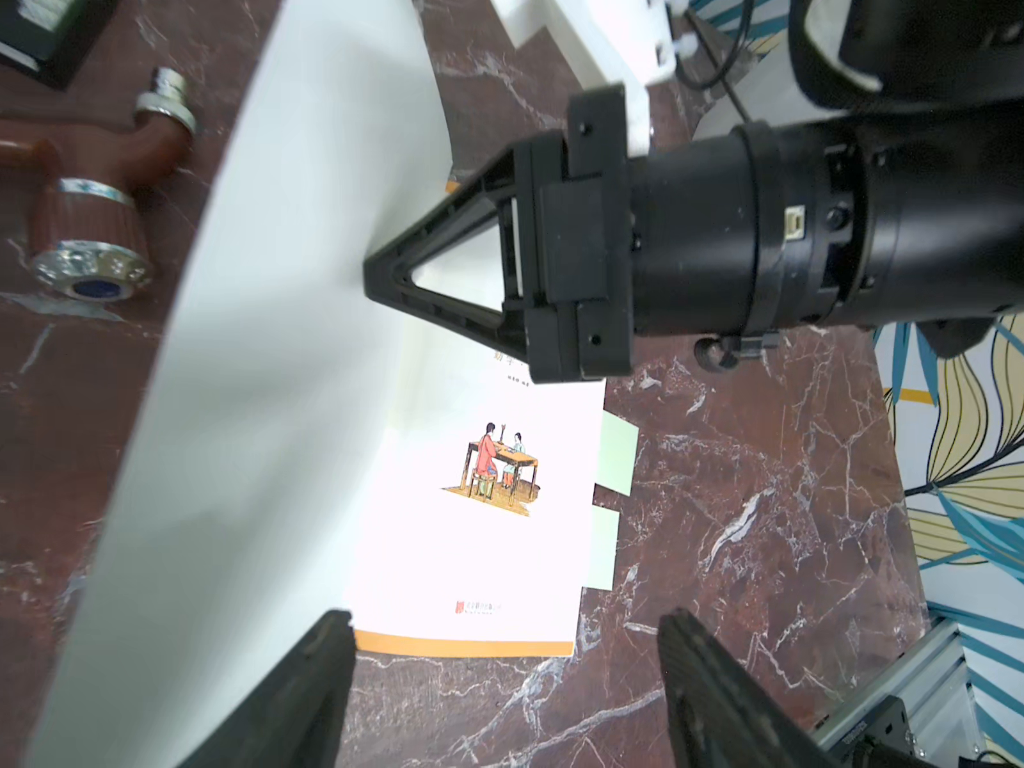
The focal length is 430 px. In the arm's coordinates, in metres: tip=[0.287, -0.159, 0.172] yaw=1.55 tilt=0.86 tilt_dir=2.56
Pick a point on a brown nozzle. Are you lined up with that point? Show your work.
Brown nozzle: at (86, 230)
Spot straight below the gripper: (348, 545)
Gap right in the image ~ -0.113 m
Gap up in the image ~ 0.118 m
Image right, in the arm's axes = (cos(yaw), sin(yaw)) = (cos(1.55), sin(1.55)) = (0.021, 1.000)
Image up, in the arm's axes = (-sin(yaw), cos(yaw)) = (-1.000, 0.021)
Move = gap right * image right + gap up * image up = -0.113 * (0.021, 1.000) + 0.118 * (-1.000, 0.021) = (-0.120, -0.111) m
New position = tip + move = (0.287, -0.159) + (-0.120, -0.111) = (0.167, -0.270) m
Length of the move = sqrt((-0.120)**2 + (-0.111)**2) = 0.163 m
Lined up (within 0.02 m)? 0.163 >= 0.02, so no
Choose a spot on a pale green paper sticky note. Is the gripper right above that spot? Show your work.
Pale green paper sticky note: at (619, 433)
Spot straight below the gripper: (348, 545)
Gap right in the image ~ 0.197 m
Gap up in the image ~ 0.065 m
Image right, in the arm's axes = (cos(yaw), sin(yaw)) = (cos(1.55), sin(1.55)) = (0.021, 1.000)
Image up, in the arm's axes = (-sin(yaw), cos(yaw)) = (-1.000, 0.021)
Move = gap right * image right + gap up * image up = 0.197 * (0.021, 1.000) + 0.065 * (-1.000, 0.021) = (-0.061, 0.198) m
New position = tip + move = (0.287, -0.159) + (-0.061, 0.198) = (0.226, 0.039) m
Length of the move = sqrt((-0.061)**2 + 0.198**2) = 0.207 m
Lined up (within 0.02 m)? 0.207 >= 0.02, so no
